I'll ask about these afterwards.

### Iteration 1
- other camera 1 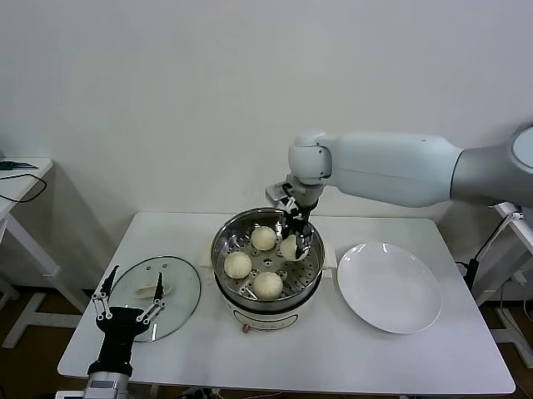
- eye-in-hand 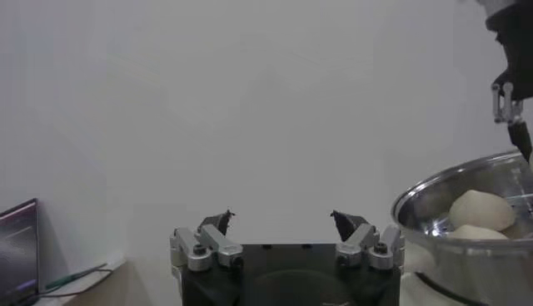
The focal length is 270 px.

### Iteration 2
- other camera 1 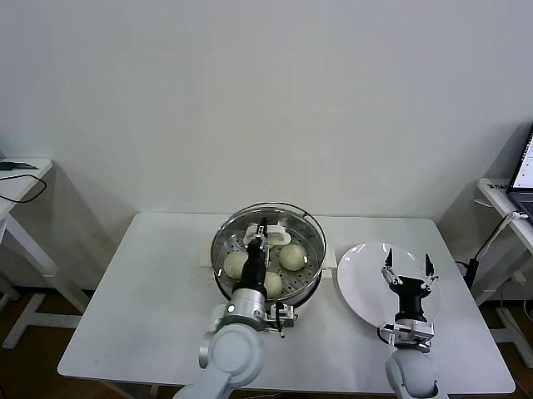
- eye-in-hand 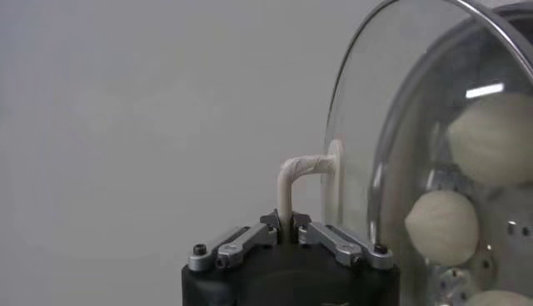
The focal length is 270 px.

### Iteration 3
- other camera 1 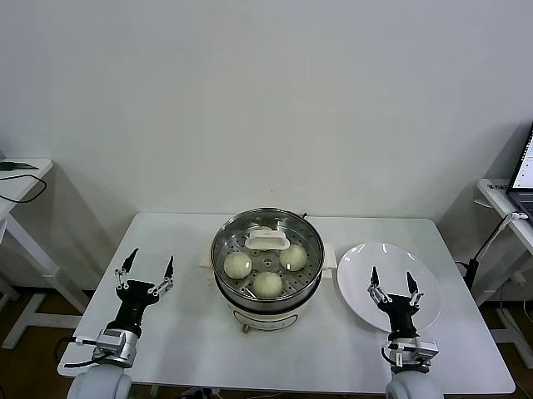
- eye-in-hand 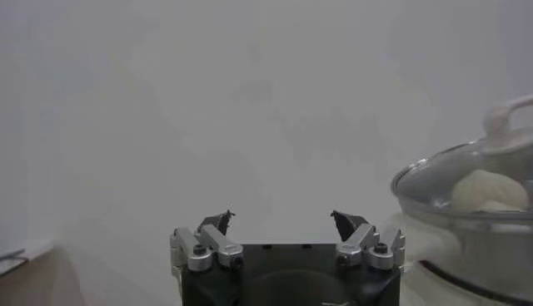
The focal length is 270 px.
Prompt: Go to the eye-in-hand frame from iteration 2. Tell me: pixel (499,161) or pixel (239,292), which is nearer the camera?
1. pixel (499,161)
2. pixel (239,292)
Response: 2

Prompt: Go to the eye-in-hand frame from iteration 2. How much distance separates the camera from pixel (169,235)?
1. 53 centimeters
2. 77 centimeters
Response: 1

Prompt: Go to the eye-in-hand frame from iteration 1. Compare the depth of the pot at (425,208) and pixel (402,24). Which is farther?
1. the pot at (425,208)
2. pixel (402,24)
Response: 2

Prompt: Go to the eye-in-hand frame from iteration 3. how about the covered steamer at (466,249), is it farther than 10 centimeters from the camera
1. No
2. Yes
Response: 2

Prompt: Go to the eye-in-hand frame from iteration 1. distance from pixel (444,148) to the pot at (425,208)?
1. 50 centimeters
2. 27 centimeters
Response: 2

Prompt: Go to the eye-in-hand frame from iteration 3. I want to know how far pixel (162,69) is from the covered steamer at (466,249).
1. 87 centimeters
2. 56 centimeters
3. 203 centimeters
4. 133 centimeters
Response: 2

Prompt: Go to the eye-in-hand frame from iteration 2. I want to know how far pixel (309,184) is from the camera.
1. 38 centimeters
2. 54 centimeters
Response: 2

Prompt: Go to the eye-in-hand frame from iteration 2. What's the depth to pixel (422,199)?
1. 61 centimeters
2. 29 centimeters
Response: 2

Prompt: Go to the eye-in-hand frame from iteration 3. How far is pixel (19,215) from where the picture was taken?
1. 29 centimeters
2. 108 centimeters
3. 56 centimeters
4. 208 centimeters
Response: 3

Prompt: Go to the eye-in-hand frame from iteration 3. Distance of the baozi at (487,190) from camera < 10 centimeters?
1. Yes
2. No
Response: 2

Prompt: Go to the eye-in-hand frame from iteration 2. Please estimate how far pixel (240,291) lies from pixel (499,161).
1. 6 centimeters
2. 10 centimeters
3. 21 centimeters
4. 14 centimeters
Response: 3

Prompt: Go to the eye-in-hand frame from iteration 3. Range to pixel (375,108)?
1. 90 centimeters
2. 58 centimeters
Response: 2

